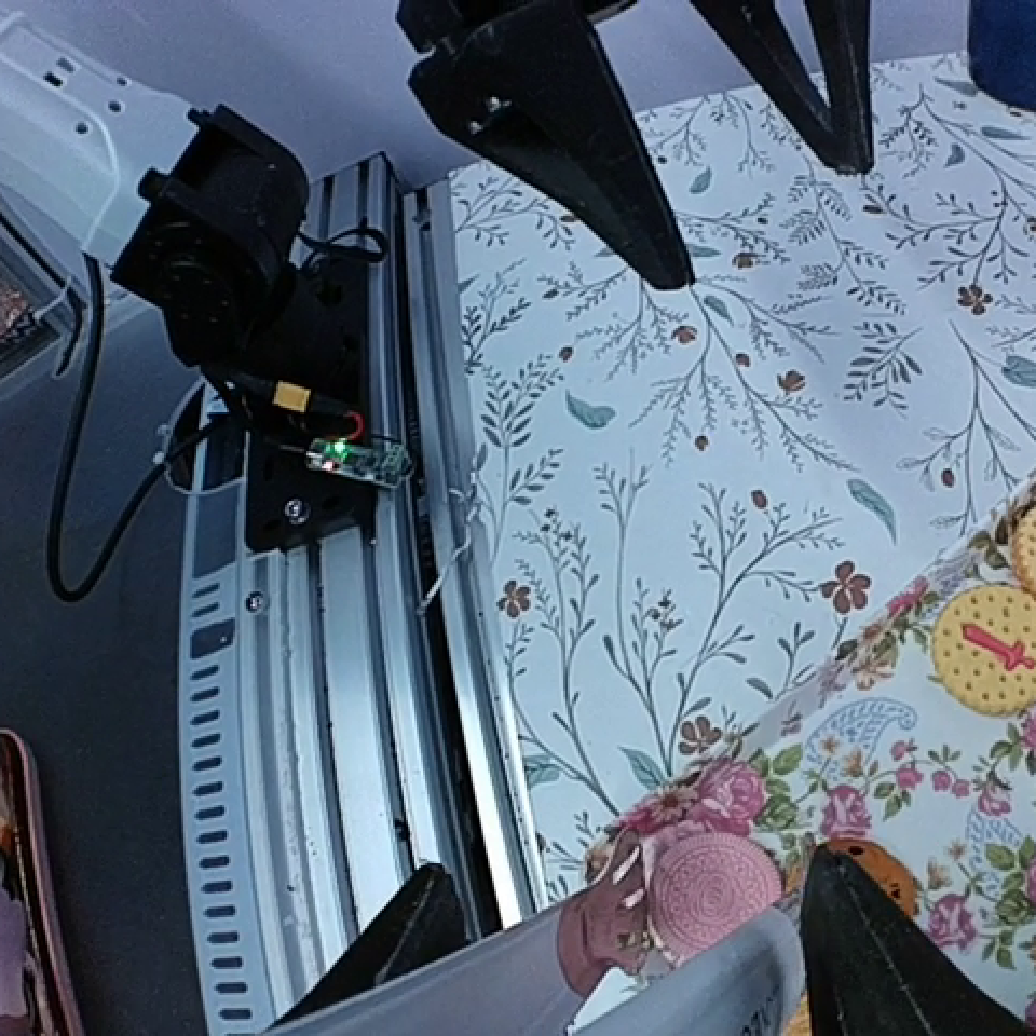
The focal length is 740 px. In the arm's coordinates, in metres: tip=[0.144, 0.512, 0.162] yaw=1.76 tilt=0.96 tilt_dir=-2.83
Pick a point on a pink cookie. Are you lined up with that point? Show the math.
Pink cookie: at (717, 879)
Going straight down, the gripper lands at: (721, 887)
Gap right in the picture ≈ 0.000 m
Gap up in the picture ≈ 0.003 m
Picture right, in the arm's axes = (cos(yaw), sin(yaw)) = (cos(1.76), sin(1.76)) = (-0.188, 0.982)
Picture up, in the arm's axes = (-sin(yaw), cos(yaw)) = (-0.982, -0.188)
Move = gap right × picture right + gap up × picture up = 0.000 × (-0.188, 0.982) + 0.003 × (-0.982, -0.188) = (-0.003, -0.001) m
Goal = tip + move = (0.144, 0.512) + (-0.003, -0.001) = (0.141, 0.511) m
Length of the move = √((-0.003)² + (-0.001)²) = 0.003 m
Lined up (within 0.02 m)? 0.003 < 0.02, so yes
